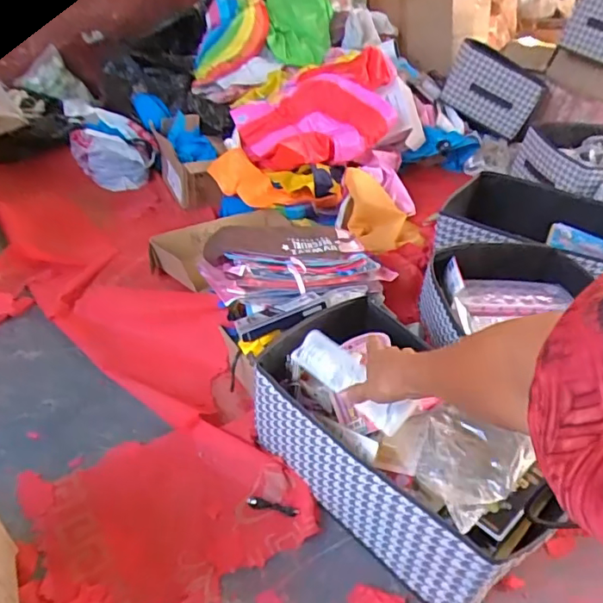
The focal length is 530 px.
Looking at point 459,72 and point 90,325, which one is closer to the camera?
point 90,325

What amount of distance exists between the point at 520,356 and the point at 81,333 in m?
0.998

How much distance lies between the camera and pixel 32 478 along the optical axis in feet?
2.708

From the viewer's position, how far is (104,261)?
123.7 cm

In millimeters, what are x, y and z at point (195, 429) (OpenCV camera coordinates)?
(-178, 214, 894)

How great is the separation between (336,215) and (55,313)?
753mm

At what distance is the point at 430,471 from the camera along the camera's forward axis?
0.676 m

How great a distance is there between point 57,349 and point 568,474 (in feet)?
3.430

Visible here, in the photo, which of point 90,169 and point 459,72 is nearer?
point 90,169

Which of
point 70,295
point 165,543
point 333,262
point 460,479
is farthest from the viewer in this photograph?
point 70,295

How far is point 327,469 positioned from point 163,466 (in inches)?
11.33

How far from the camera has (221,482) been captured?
0.835 m

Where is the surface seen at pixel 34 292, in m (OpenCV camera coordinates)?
(-0.581, -0.020, 1.166)

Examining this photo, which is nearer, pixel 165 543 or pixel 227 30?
pixel 165 543

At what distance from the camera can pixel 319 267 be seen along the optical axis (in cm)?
102.5

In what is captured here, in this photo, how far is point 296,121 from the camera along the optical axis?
1545 mm

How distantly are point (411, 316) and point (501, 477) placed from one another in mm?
576

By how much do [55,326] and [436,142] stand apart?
48.87 inches

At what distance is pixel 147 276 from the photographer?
48.06 inches

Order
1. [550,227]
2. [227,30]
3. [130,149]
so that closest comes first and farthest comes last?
1. [550,227]
2. [130,149]
3. [227,30]

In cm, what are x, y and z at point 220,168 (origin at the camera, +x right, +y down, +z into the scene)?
(-20.1, -33.2, 133.4)

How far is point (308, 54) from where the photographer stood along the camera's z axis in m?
1.860

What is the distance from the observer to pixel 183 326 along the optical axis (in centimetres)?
103.1
